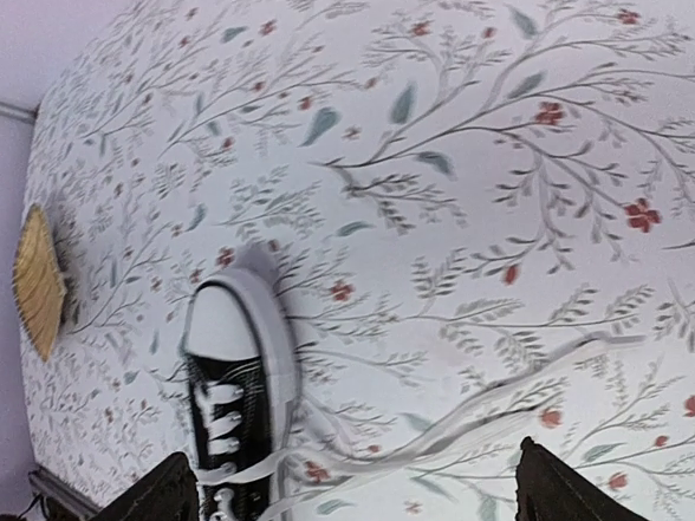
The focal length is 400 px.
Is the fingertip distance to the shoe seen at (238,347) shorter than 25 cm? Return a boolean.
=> true
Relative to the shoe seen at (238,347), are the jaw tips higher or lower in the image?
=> lower
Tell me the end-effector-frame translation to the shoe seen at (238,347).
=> left by 6.8 cm, down by 5.3 cm and forward by 12.7 cm
